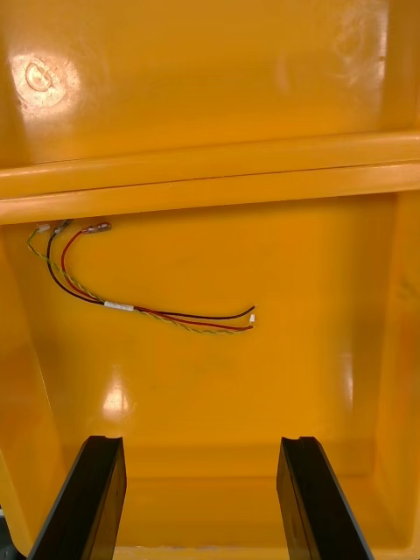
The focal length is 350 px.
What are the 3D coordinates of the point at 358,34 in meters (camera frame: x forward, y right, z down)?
(0.219, 0.100, -0.157)

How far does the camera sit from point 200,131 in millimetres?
241

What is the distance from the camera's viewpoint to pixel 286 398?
0.305 m

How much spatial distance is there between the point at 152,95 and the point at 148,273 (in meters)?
0.128

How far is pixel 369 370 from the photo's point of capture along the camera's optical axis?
0.959 feet

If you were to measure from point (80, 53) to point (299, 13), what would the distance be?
0.145 m

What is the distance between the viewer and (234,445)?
32.5cm

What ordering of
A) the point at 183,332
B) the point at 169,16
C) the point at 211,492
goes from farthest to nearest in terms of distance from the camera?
the point at 211,492, the point at 183,332, the point at 169,16

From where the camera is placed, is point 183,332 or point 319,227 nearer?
point 319,227

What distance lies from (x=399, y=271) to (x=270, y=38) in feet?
0.610

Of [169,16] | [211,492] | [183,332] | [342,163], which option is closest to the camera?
[342,163]

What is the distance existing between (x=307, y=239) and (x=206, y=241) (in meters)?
0.076

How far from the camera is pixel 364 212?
9.94 inches

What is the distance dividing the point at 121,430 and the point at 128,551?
0.314 ft

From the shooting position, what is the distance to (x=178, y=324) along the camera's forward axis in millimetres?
288

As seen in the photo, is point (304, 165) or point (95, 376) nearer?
point (304, 165)

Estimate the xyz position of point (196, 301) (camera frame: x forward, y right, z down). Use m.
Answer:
(0.281, -0.005, 0.018)

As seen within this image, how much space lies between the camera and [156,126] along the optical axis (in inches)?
9.51

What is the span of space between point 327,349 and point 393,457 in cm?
10.4

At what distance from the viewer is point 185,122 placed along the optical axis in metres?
0.240

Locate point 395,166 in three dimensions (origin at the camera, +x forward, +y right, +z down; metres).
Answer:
(0.183, 0.103, -0.060)

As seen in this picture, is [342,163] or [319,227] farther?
[319,227]

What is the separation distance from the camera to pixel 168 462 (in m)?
0.336
